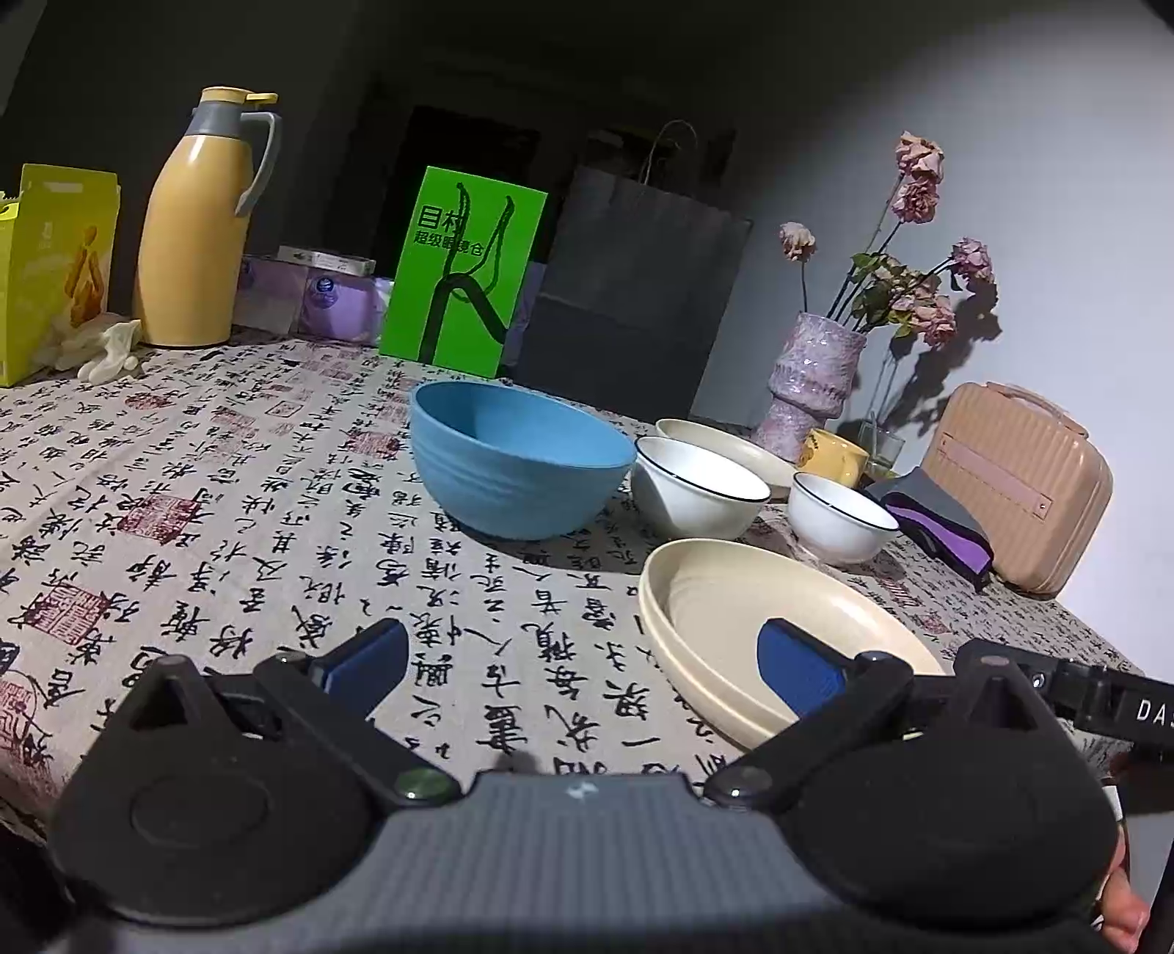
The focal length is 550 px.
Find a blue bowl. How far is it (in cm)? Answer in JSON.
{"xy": [519, 465], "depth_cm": 29.0}
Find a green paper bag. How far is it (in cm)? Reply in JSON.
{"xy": [470, 233], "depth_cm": 68.8}
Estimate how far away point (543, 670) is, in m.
0.247
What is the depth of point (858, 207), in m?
1.299
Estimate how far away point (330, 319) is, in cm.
71.6
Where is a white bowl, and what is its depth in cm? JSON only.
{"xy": [833, 521], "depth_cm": 45.4}
